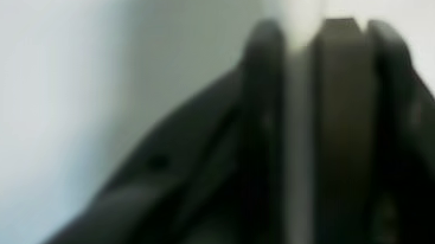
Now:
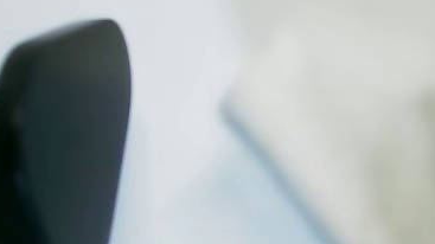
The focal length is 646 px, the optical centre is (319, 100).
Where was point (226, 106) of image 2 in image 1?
out of view
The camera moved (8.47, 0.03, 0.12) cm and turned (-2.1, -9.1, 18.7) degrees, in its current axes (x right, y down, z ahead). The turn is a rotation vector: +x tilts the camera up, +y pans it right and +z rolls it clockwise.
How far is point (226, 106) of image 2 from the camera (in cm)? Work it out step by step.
In image 1: out of view, so can't triangulate
Depth ~ 15.8 cm
